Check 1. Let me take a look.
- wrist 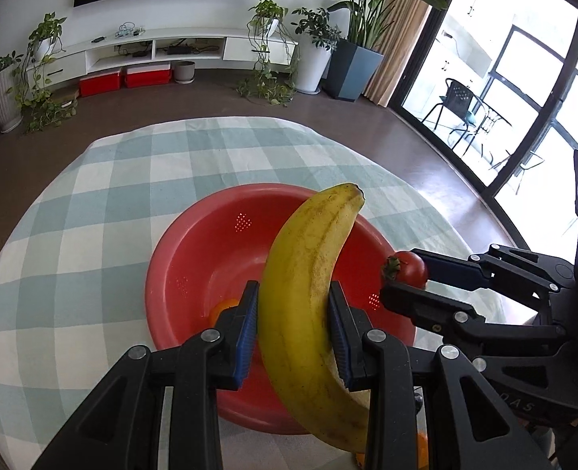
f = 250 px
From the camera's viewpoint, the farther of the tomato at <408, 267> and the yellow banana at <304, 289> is the tomato.
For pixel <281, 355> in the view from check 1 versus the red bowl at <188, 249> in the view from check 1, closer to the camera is pixel <281, 355> in the view from check 1.
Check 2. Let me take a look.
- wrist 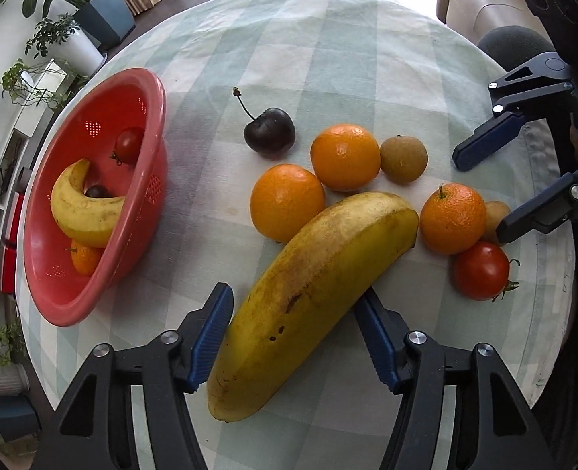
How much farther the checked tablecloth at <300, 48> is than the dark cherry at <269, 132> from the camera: 35 mm.
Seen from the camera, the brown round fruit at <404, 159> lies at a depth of 114 mm.
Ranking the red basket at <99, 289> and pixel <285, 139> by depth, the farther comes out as pixel <285, 139>.
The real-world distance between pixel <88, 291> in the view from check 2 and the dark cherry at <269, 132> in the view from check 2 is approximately 132 mm.
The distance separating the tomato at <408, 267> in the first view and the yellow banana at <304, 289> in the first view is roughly 69 mm.
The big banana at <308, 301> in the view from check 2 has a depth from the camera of 89 mm.
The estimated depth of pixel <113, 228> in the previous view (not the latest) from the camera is 209 mm.
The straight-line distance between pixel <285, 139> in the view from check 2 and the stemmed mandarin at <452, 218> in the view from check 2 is 101 mm.
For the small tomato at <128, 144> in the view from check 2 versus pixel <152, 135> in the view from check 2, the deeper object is the small tomato at <128, 144> in the view from check 2.
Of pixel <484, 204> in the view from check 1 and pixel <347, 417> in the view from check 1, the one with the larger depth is pixel <484, 204> in the view from check 1.
